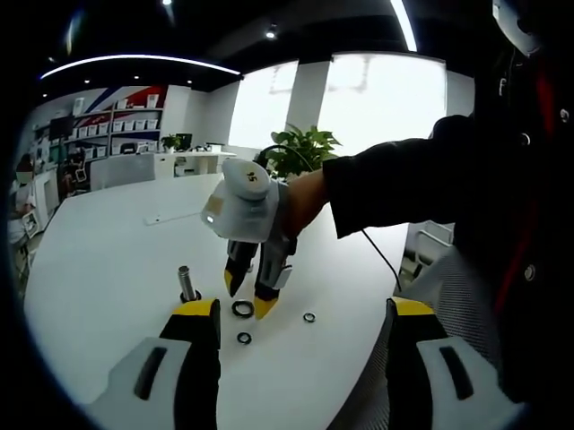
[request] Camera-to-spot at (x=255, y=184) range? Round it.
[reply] The range from the camera to the spot at (x=255, y=184) is 14 centimetres.
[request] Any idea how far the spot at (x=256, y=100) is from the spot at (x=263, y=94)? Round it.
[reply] The spot at (x=263, y=94) lies at a distance from the spot at (x=256, y=100) of about 22 centimetres.
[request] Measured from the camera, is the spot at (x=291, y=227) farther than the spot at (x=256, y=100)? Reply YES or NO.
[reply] NO
